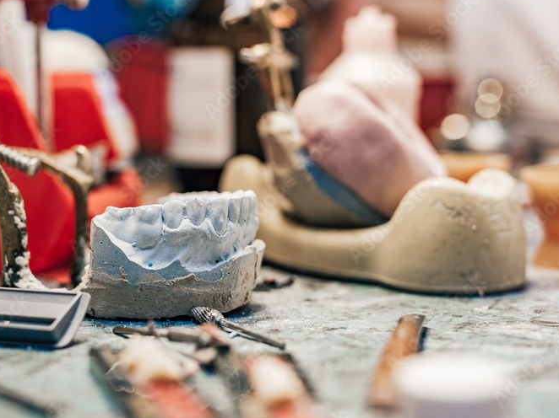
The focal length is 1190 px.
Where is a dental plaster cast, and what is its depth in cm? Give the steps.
Location: (409, 239)
Edges: (219, 186), (523, 244)
Span in the image = sqrt((523 - 219)^2 + (244 - 186)^2) = 309 px
Physical span: about 11.5 cm
Distance from the camera = focal length * physical span / span in the image = 1190 * 11.5 / 309 = 44.3 cm
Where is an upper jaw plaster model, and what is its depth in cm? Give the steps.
Location: (174, 256)
Edges: (83, 281), (253, 236)
Span in the image = sqrt((253 - 83)^2 + (281 - 236)^2) = 176 px
Physical span: about 6.0 cm
Distance from the camera = focal length * physical span / span in the image = 1190 * 6.0 / 176 = 40.6 cm
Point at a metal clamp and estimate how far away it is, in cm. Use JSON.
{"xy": [54, 165], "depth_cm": 43.0}
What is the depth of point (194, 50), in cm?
61.5
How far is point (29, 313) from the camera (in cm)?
38.6
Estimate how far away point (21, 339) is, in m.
0.377
